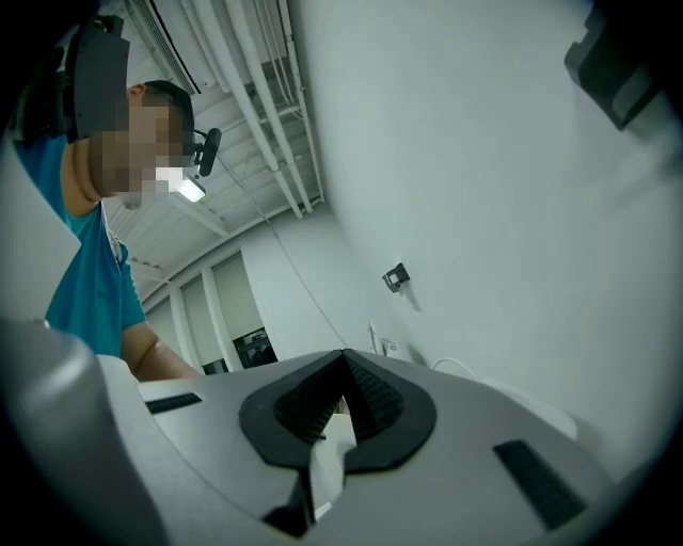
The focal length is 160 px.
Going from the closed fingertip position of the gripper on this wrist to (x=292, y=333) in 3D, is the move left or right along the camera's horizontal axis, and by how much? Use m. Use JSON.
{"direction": "left", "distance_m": 0.658}

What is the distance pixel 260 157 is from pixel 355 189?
1362 mm

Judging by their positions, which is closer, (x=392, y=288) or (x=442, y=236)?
(x=442, y=236)

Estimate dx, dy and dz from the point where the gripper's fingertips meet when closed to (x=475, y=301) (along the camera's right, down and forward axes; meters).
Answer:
(0.466, 0.052, 0.361)

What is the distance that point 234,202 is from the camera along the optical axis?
190.0 cm

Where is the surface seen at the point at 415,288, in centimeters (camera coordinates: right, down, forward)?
(41.9, 10.0, 89.5)

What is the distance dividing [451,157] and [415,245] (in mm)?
430

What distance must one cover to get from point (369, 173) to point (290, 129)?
4.537 feet

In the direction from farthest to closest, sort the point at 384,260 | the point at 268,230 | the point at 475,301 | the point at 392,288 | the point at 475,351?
the point at 268,230, the point at 384,260, the point at 392,288, the point at 475,351, the point at 475,301

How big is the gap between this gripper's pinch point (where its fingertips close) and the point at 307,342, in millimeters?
2093

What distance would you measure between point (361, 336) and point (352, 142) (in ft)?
6.45

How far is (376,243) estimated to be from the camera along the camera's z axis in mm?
1203

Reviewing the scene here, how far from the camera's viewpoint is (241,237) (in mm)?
2341

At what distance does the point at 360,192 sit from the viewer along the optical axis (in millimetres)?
1042

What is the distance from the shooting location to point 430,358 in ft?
3.53

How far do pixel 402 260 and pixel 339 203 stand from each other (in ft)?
3.63

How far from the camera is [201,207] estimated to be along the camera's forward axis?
1.61 meters

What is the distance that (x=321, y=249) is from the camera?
88.40 inches

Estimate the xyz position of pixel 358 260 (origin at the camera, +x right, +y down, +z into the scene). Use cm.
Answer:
(19.2, -14.3, 216.1)

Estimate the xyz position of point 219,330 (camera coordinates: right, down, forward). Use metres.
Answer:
(-1.895, 0.896, 2.026)

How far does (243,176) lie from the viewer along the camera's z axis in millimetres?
1645

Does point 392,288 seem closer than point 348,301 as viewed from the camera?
Yes

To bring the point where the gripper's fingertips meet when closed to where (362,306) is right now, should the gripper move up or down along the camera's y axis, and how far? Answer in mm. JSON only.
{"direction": "down", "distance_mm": 403}

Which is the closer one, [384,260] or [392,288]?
[392,288]

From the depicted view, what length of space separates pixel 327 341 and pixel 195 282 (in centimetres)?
263.6

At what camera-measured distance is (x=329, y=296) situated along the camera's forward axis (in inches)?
82.26

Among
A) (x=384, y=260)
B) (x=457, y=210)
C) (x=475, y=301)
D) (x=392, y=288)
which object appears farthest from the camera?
(x=384, y=260)
